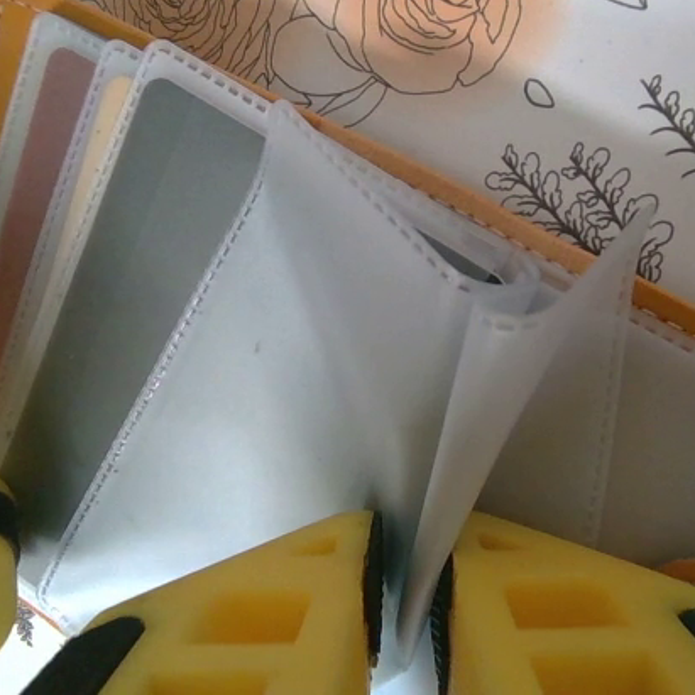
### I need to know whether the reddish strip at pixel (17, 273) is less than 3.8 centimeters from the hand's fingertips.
no

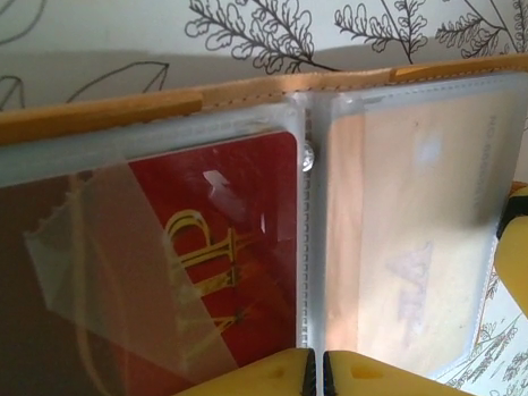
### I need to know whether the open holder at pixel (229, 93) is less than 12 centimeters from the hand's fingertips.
yes

